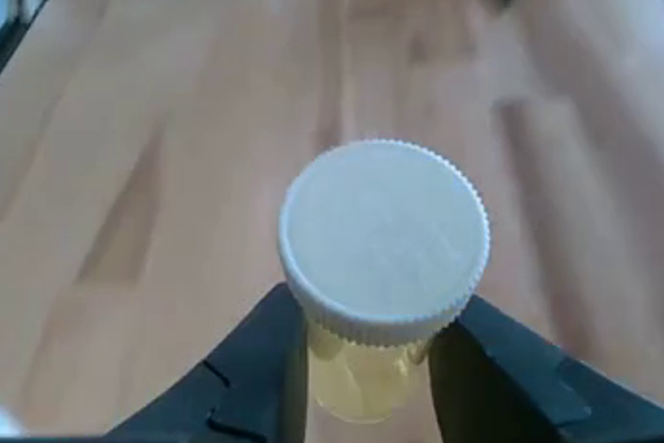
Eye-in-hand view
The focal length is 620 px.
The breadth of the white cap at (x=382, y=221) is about 2.4 cm.
